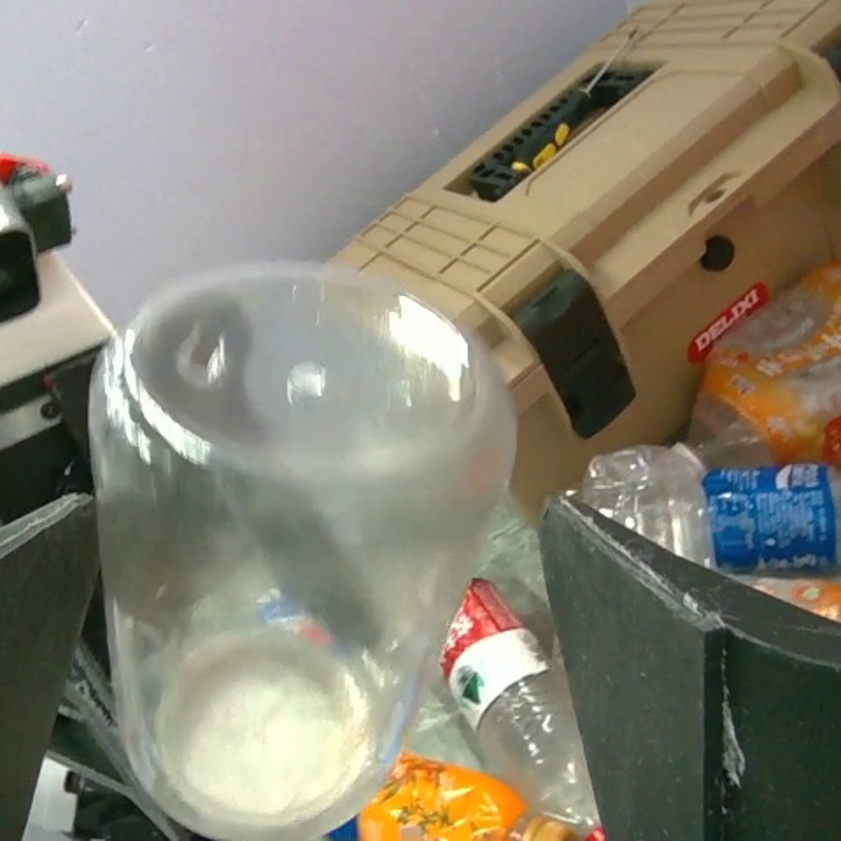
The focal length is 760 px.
- Would moving the gripper ahead by 0.2 meters carry its fingertips past the blue label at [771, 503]? Return JSON.
- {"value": true}
- Is the blue label situated to the left of the gripper? Return JSON.
- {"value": false}
